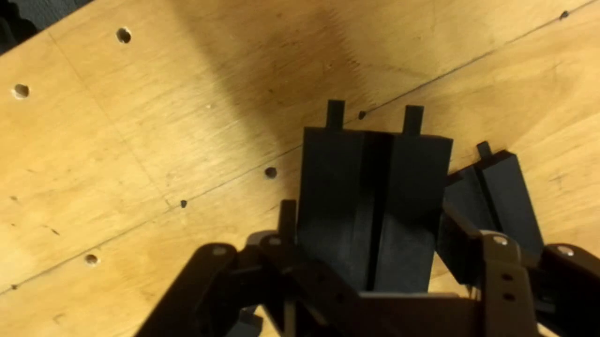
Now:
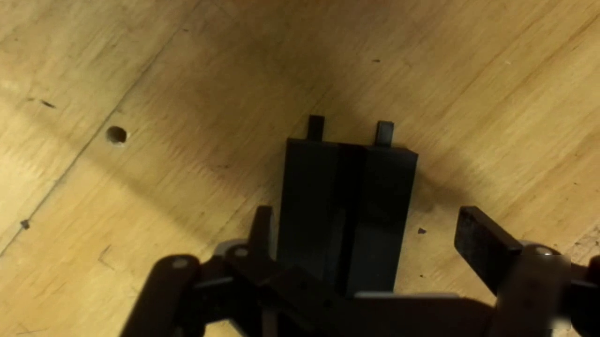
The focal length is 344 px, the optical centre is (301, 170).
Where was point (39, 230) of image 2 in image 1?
[22, 292]
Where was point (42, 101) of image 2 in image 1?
[52, 229]
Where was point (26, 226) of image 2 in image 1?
[14, 288]
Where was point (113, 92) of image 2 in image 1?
[97, 238]
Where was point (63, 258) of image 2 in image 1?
[31, 311]
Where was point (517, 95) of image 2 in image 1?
hidden
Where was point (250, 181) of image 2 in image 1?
hidden
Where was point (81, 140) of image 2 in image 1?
[68, 255]
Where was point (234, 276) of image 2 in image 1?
on the gripper
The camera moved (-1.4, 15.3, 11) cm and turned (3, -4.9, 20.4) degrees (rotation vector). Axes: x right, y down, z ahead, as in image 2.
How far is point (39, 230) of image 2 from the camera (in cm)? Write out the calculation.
Match in image 1: (22, 292)
Lens distortion: small
With the camera's turn undone = (22, 292) rotated by (-3, 4.9, -20.4) degrees = (120, 387)
Parallax in y = 387 - 230 = 157 px
Pixels from centre = 387 - 170 = 217 px
Depth = (focal length * move down - pixels from centre * move ahead) / parallax = (344 * 15.3 - 217 * 11) / 157 = (5263.2 - 2387) / 157 = 2876.2 / 157 = 18.3 cm
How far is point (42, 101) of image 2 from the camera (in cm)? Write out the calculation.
Match in image 1: (52, 229)
Lens distortion: small
With the camera's turn undone = (52, 229) rotated by (-3, 4.9, -20.4) degrees = (127, 319)
Parallax in y = 319 - 101 = 218 px
Pixels from centre = 319 - 170 = 149 px
Depth = (focal length * move down - pixels from centre * move ahead) / parallax = (344 * 15.3 - 149 * 11) / 218 = (5263.2 - 1639) / 218 = 3624.2 / 218 = 16.6 cm
